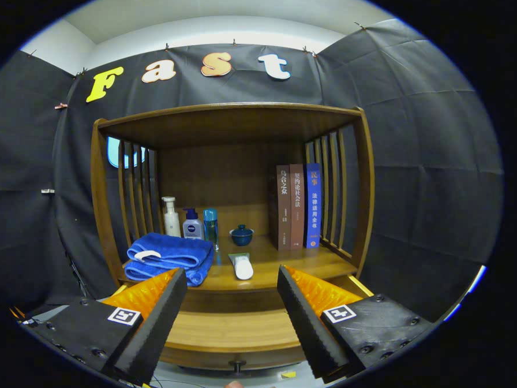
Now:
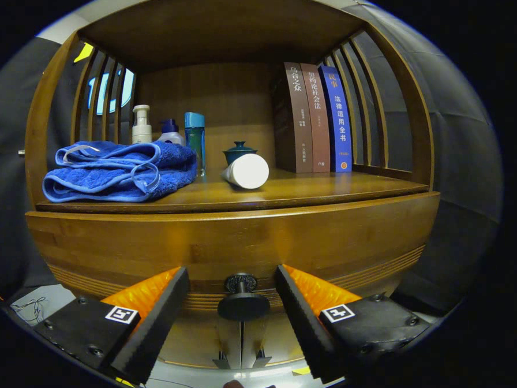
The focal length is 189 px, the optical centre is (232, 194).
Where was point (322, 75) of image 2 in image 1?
[305, 174]
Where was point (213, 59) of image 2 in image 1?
[221, 143]
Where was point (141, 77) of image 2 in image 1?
[160, 152]
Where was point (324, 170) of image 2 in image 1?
[298, 248]
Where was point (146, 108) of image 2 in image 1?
[173, 200]
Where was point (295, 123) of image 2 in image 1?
[279, 219]
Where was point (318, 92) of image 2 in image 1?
[299, 192]
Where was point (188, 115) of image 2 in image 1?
[206, 212]
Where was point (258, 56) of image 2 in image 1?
[258, 141]
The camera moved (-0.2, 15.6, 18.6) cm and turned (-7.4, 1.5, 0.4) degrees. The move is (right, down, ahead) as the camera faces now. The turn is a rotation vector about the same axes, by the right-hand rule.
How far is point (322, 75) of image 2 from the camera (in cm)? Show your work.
Match in image 1: (305, 174)
Lens distortion: too large to triangulate
Estimated depth ≈ 27.7 cm
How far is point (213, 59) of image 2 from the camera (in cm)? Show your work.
Match in image 1: (221, 143)
Lens distortion: too large to triangulate
Estimated depth ≈ 38.9 cm
